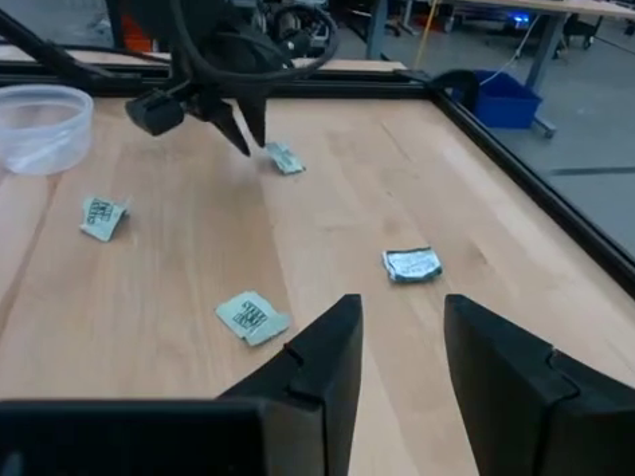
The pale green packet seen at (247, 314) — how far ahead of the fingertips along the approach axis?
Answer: About 17.7 cm
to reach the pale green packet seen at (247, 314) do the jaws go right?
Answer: No
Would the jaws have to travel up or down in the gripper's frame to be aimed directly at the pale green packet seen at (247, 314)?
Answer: Down
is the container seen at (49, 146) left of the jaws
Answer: Yes
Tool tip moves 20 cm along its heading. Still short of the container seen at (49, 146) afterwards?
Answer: Yes
